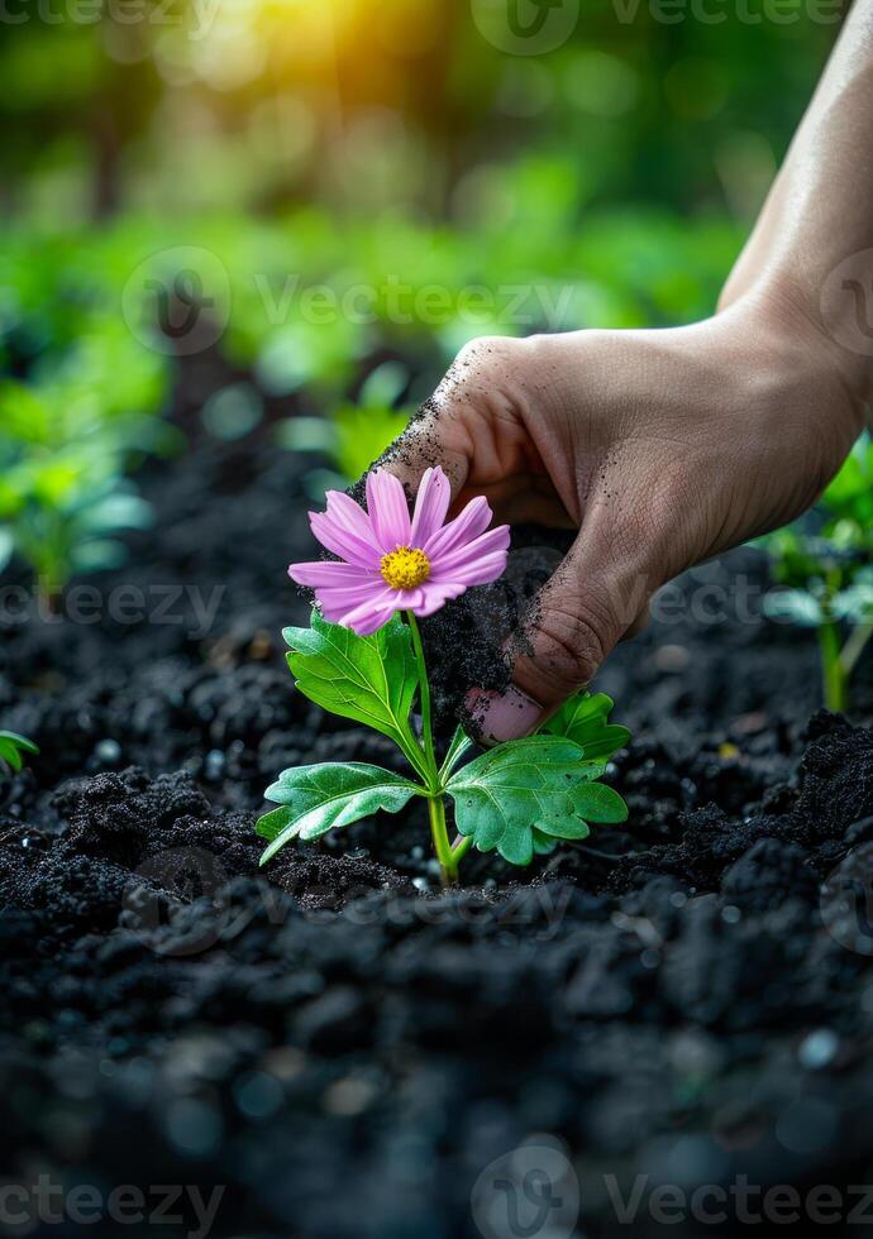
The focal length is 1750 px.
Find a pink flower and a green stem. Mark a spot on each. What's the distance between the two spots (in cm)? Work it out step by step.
Pink flower: at (400, 553), depth ≈ 44.4 cm
Green stem: at (432, 768), depth ≈ 46.6 cm
Offset across the image ≈ 5.7 cm
Depth offset = 46.6 − 44.4 = 2.2 cm
Total distance = √(offset across the image² + depth offset²) = √(5.7² + 2.2²) = 6.1 cm
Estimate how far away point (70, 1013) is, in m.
0.414
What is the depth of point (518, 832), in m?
0.449
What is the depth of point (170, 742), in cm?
61.4
